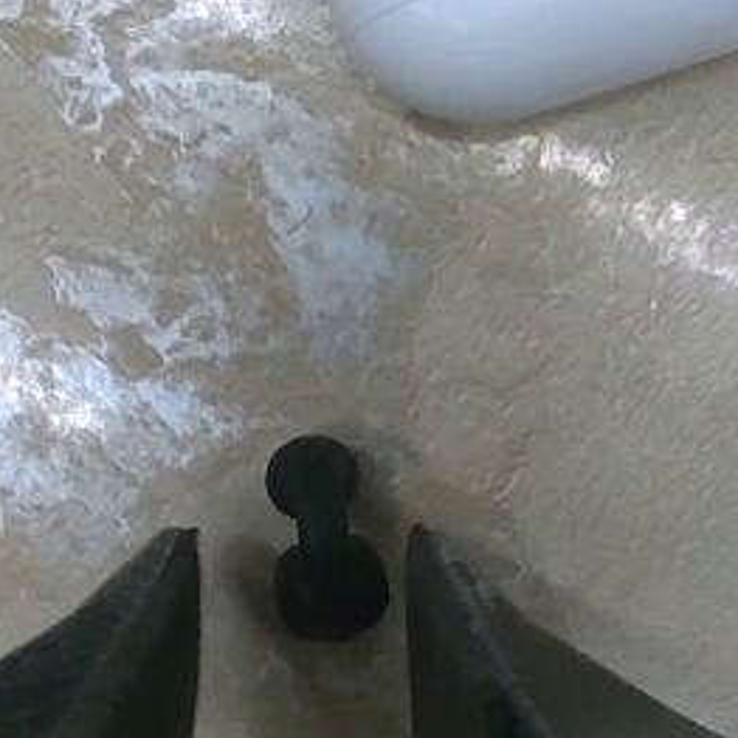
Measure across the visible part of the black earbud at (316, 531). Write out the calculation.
Real size: about 2.9 cm
Opposite edges: (293, 439), (344, 641)
Size in pixels = sqrt((344 - 293)^2 + (641 - 439)^2) = 208 px
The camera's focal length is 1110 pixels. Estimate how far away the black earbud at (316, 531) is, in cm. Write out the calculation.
Distance = focal length * real size / size in pixels = 1110 * 2.9 / 208 = 15.5 cm
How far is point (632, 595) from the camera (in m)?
0.153
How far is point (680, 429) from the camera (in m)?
0.149
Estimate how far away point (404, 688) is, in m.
0.160
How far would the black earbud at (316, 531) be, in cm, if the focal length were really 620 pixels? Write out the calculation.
Distance = focal length * real size / size in pixels = 620 * 2.9 / 208 = 8.6 cm
